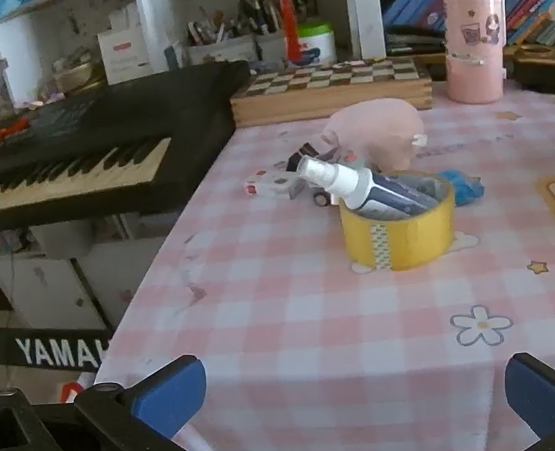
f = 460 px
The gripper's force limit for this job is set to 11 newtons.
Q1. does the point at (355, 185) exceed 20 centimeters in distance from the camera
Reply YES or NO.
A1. YES

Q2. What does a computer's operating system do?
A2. It manages the computer's hardware and lets other programs run.

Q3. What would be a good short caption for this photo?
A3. Cluttered checked table beside a keyboard

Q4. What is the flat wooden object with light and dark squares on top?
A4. It is a chessboard.

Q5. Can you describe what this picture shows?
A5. A table with a pink and white checked cloth holds a yellow tape roll with a small tube or bottle resting in it, a pink toy and a checkered board, with a piano-style keyboard to the left.

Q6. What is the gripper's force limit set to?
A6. 11 newtons

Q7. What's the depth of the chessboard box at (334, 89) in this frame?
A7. Roughly 61.7 centimeters from the viewpoint.

